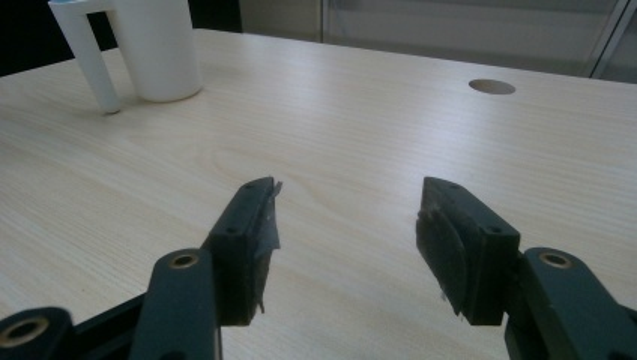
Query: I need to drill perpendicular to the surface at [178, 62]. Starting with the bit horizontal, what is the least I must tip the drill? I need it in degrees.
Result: 4°
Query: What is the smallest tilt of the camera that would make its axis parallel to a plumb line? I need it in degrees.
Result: 54°
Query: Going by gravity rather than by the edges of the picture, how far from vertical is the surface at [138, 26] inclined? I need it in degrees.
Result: 6°
